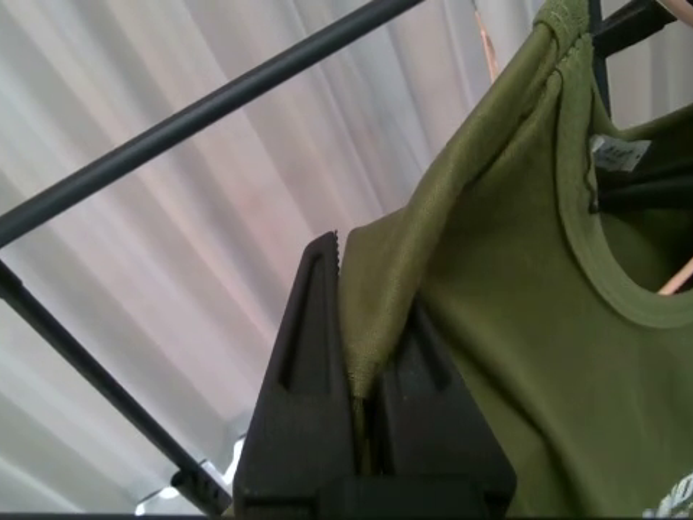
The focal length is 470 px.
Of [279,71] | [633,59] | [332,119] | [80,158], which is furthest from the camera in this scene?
[633,59]

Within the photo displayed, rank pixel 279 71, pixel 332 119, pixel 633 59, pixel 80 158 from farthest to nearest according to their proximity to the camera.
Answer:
pixel 633 59, pixel 332 119, pixel 80 158, pixel 279 71

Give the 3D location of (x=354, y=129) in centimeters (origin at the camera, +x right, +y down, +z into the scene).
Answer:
(1.7, -34.2, 123.4)

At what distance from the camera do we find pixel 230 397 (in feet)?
4.812

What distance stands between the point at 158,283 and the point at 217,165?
357 millimetres

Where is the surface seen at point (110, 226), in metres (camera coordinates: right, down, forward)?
(-0.581, -0.084, 1.101)

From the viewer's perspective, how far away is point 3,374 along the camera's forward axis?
113.2 centimetres

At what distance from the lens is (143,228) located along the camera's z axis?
1136 millimetres

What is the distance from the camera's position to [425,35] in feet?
3.999

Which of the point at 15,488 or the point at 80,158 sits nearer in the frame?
the point at 80,158

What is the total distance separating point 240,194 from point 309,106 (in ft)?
0.934

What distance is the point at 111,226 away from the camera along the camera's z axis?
1103mm

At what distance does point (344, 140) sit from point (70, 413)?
1.083 metres

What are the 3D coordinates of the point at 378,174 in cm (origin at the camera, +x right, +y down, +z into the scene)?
(8.6, -23.8, 131.7)

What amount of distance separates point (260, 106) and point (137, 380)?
82.6 cm

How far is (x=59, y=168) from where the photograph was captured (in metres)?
0.985

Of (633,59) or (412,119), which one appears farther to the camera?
(633,59)

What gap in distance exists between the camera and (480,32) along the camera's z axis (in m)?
1.226

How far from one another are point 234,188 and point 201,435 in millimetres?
780

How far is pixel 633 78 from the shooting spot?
1553mm

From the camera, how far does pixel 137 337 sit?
4.106 feet

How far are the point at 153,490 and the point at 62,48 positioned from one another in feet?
4.355

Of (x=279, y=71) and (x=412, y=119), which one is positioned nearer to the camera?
(x=279, y=71)
